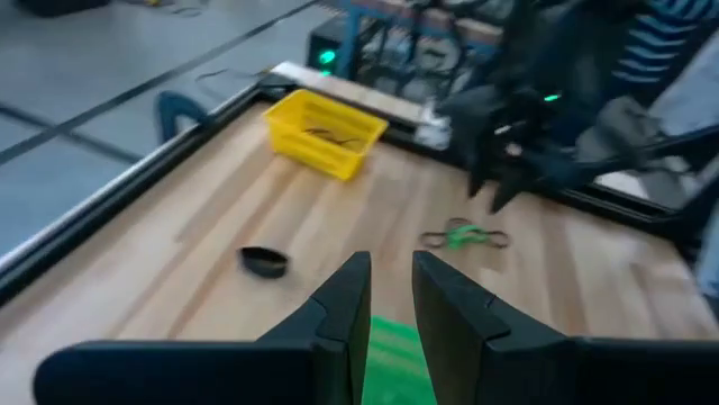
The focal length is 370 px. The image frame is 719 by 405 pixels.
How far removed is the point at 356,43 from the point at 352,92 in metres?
1.014

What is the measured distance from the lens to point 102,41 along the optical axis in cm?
256.2

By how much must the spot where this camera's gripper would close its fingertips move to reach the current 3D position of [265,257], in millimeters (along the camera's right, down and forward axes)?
(-110, 34, 268)

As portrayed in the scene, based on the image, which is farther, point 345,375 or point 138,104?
point 138,104

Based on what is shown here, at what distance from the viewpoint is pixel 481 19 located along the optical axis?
148.7cm

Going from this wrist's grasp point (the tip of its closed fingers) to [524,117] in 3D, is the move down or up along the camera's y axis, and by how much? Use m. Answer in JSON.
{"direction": "up", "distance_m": 0.102}

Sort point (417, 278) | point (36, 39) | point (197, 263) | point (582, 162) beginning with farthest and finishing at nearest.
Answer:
1. point (36, 39)
2. point (197, 263)
3. point (582, 162)
4. point (417, 278)

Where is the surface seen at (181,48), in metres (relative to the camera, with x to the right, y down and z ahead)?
(-1.361, -1.180, 2.723)

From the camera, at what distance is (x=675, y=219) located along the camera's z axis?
1.844ft

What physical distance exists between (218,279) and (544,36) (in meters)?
0.357

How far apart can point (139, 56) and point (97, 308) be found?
2784 millimetres

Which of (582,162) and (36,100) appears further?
(36,100)

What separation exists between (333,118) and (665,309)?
0.528 m

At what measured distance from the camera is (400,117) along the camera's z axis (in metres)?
0.665

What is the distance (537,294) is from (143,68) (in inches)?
109.61

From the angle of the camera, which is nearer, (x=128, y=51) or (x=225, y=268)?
(x=225, y=268)

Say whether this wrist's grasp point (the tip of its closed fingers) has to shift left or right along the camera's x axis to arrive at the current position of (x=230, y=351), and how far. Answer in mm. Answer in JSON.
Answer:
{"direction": "left", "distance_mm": 23}

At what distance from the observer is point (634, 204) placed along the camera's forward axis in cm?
60.8

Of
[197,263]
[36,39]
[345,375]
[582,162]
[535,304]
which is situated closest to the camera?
[345,375]

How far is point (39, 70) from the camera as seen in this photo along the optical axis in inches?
83.81

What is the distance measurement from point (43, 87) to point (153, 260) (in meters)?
2.387

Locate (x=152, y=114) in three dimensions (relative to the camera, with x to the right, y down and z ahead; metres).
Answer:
(-1.184, -0.516, 2.041)

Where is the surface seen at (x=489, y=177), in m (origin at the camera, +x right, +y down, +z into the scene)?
(0.151, -0.034, 0.430)

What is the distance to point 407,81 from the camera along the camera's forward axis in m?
2.711

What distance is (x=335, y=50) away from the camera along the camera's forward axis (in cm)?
204.0

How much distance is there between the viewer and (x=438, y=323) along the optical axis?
8.0 cm

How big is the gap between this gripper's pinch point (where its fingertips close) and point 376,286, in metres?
0.298
